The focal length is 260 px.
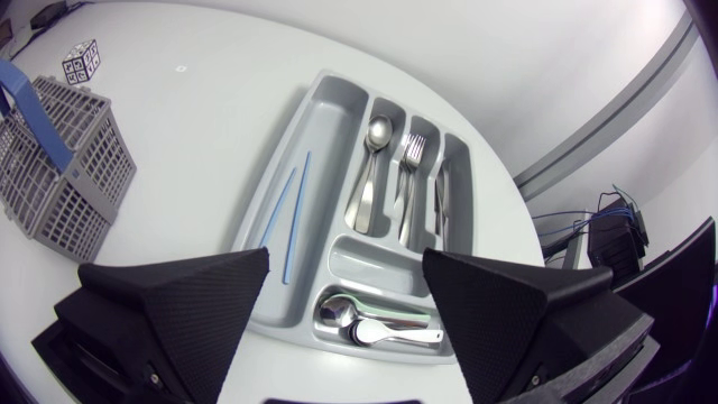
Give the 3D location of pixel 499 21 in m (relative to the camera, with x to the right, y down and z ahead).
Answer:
(0.345, -0.383, 0.414)

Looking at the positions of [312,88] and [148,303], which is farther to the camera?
[312,88]

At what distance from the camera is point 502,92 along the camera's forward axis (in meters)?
0.57

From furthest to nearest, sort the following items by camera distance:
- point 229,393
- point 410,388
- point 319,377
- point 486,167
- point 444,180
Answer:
point 486,167, point 444,180, point 410,388, point 319,377, point 229,393

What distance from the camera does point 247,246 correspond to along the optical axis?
23.5cm

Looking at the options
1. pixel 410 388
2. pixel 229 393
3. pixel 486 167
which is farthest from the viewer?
pixel 486 167

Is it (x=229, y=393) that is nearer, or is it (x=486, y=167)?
(x=229, y=393)

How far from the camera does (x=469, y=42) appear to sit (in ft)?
1.59

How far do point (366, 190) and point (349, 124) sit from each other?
0.12 meters

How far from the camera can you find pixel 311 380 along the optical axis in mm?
208

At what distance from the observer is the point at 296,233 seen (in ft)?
0.92

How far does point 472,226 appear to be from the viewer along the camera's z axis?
12.84 inches

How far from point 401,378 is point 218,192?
310 mm

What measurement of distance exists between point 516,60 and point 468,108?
209 millimetres

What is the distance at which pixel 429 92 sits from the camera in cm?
55.9

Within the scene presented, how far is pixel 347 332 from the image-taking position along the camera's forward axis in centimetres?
24.0

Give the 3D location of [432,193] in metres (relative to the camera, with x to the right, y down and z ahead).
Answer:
(0.122, 0.007, 0.360)

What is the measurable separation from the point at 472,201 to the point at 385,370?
0.26 meters

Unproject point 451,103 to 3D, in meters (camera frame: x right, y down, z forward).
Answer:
(0.289, -0.240, 0.649)

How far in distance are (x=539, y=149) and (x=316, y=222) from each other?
2.695ft

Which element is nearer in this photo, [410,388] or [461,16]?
[410,388]

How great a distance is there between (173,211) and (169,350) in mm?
255

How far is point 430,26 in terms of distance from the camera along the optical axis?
18.77 inches
